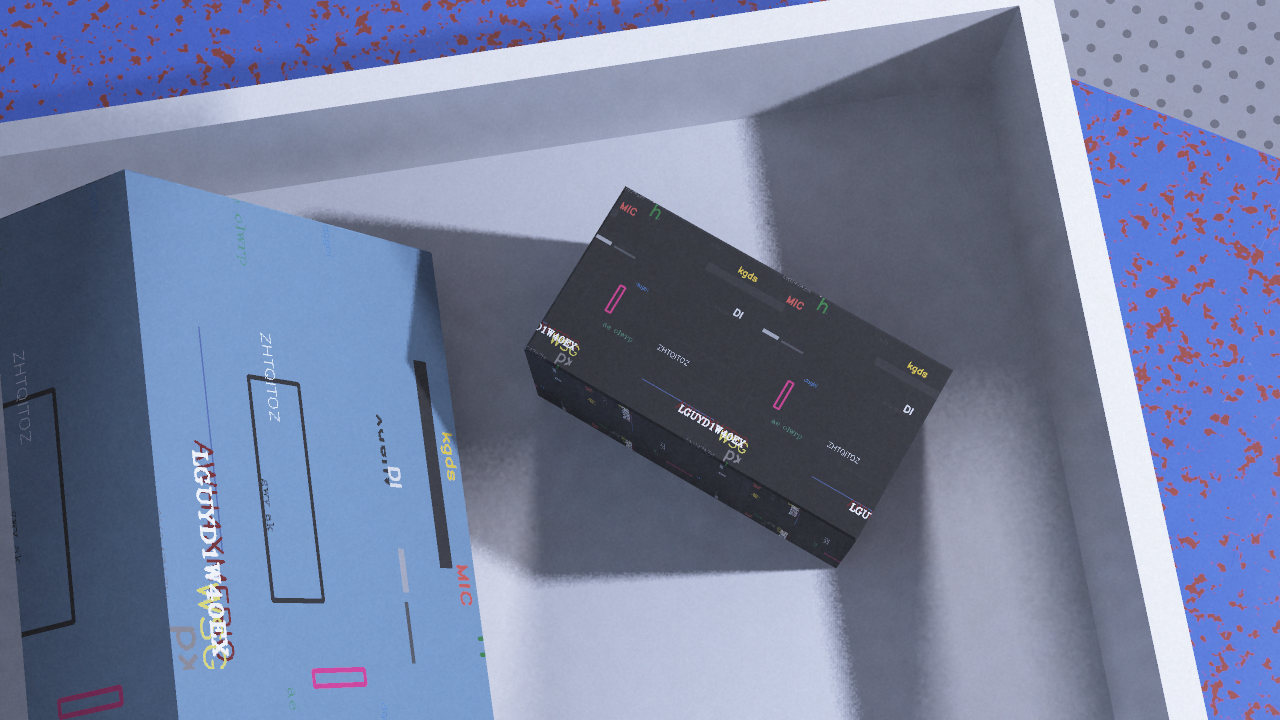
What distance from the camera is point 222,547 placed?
0.556 meters

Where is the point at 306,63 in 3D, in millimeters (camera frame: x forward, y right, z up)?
(734, -125, 112)

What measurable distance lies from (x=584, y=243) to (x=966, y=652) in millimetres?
200

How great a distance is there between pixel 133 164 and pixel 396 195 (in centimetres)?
9.7

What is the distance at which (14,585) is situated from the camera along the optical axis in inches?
27.10

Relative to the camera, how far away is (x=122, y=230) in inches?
21.92

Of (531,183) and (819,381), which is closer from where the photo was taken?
(819,381)

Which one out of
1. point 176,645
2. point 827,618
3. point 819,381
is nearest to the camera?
point 176,645

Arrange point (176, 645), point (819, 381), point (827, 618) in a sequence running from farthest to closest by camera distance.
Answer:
1. point (827, 618)
2. point (819, 381)
3. point (176, 645)

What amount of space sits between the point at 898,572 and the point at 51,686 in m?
0.291

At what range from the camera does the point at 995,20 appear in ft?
2.184

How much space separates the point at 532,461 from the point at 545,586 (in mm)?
45

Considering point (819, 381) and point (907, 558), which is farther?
point (907, 558)

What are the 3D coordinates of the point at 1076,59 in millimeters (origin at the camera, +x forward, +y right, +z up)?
(1555, 348, 239)

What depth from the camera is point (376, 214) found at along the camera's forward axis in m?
0.717

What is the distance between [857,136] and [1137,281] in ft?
0.377

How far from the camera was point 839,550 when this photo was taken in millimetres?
647

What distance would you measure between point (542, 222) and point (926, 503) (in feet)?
0.565

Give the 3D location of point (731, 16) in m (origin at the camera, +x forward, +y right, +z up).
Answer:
(0.656, 0.031, 0.115)

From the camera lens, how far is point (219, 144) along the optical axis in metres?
0.668

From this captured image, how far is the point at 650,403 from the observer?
0.625 meters

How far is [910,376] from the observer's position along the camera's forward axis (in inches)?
24.63
